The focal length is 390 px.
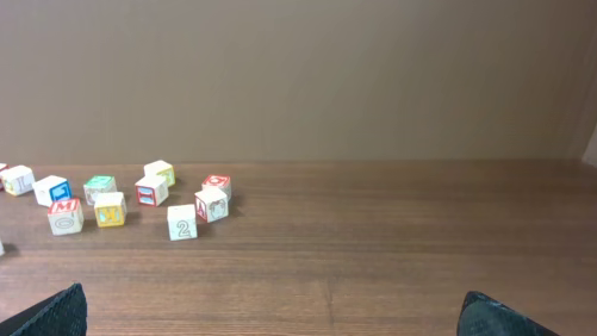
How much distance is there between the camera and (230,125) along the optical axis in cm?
60.6

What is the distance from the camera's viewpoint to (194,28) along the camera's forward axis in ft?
1.771

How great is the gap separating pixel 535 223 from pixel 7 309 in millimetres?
577

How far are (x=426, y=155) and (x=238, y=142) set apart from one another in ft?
1.021

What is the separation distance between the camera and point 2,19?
50.8 cm

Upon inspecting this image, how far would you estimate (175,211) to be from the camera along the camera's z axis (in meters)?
0.429

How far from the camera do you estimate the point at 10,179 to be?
1.622 feet

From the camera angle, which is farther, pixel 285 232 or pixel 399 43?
pixel 399 43

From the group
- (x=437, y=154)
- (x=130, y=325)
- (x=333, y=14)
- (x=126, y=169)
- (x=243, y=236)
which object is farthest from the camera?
(x=437, y=154)

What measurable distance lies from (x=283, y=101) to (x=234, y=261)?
28.4cm

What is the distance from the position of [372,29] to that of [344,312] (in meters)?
0.401

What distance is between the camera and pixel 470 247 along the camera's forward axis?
17.34 inches

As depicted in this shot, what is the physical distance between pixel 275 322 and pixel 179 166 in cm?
35.7

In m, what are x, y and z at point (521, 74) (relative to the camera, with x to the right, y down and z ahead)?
(0.341, -0.144, 0.614)

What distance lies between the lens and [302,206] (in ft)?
1.668

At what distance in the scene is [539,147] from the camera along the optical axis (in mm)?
670

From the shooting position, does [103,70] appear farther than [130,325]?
Yes

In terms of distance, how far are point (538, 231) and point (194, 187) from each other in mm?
440

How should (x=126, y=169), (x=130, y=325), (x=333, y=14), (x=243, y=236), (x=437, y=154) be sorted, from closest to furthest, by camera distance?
1. (x=130, y=325)
2. (x=243, y=236)
3. (x=333, y=14)
4. (x=126, y=169)
5. (x=437, y=154)

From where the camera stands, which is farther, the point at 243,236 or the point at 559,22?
the point at 559,22

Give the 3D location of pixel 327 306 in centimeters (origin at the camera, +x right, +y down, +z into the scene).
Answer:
(2.5, 12.5, 34.9)

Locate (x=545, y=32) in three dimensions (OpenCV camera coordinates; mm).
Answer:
(362, -199, 590)

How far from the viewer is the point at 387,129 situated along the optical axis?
0.633 metres
